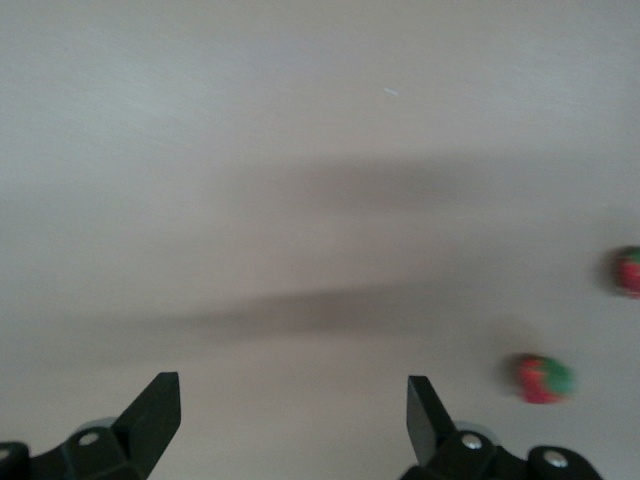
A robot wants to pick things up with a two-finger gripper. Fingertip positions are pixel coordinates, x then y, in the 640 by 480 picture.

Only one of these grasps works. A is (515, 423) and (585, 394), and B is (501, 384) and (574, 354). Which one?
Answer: B

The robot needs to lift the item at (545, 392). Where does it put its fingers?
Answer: [[515, 402], [561, 352]]

